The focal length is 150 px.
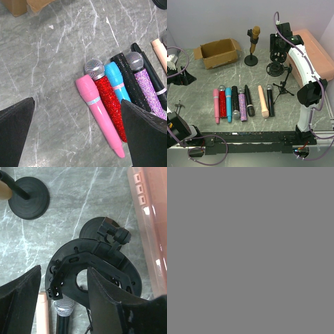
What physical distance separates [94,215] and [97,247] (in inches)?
9.67

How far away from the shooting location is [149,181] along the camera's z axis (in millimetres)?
270

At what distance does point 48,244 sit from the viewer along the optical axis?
0.40 metres

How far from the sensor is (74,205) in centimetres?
39.1

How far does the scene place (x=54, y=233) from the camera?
39.6cm

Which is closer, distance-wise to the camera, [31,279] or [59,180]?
[31,279]

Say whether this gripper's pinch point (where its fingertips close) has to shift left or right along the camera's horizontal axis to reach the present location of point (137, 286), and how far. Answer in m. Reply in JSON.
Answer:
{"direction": "right", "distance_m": 0.076}

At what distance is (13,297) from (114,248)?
0.12 metres

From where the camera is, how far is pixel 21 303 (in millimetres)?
83

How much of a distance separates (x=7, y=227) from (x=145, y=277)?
391 millimetres

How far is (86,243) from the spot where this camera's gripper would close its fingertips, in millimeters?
37

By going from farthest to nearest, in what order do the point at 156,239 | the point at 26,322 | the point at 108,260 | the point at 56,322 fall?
the point at 56,322 > the point at 156,239 > the point at 108,260 > the point at 26,322

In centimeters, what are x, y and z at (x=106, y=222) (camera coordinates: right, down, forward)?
(2.5, -3.0, 16.6)

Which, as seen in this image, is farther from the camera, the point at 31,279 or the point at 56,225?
the point at 56,225

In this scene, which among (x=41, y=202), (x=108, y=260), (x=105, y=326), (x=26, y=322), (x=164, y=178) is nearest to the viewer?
(x=105, y=326)

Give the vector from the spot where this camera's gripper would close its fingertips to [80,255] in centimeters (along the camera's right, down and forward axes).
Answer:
(1.7, -1.2, 0.7)

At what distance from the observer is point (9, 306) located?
0.07 m

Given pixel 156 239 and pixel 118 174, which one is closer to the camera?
pixel 156 239

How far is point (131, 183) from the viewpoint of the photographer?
1.188ft

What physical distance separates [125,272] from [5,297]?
0.12 meters

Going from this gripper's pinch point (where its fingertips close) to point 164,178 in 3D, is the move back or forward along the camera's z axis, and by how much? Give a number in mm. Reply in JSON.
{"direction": "forward", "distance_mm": 85}

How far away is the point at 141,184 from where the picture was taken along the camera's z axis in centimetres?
27.5

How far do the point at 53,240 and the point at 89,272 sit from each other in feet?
0.95

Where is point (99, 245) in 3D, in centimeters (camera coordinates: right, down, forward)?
(1.6, -0.5, 16.3)

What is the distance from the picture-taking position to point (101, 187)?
388 millimetres

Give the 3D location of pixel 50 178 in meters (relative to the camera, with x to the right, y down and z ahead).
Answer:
(-0.087, -0.188, 0.385)

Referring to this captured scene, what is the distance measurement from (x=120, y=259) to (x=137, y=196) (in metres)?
0.17
